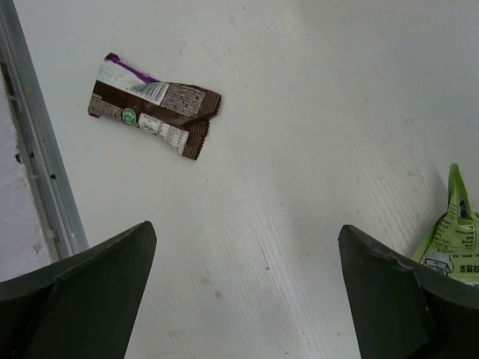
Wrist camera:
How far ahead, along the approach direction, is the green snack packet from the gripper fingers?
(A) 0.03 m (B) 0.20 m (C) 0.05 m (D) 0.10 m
A
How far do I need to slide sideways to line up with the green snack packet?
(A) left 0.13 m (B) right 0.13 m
B
